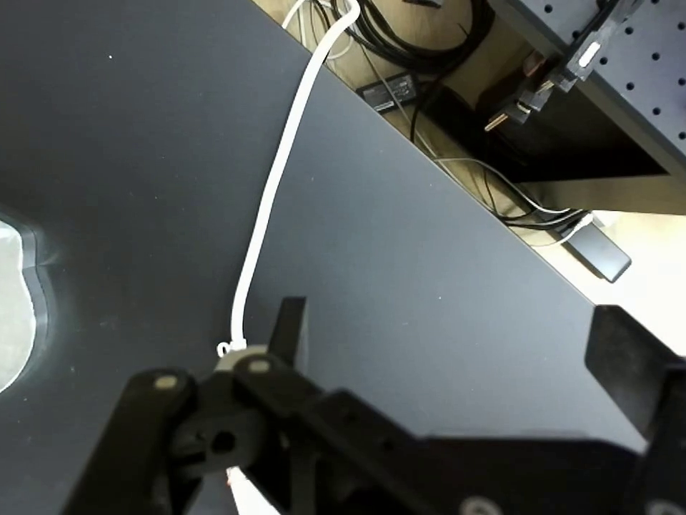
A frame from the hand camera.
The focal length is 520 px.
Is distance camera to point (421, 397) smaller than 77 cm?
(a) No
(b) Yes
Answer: b
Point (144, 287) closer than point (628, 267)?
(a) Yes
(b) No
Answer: a
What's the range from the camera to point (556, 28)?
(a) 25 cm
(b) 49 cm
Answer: b
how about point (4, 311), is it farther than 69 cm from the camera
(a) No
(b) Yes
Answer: a
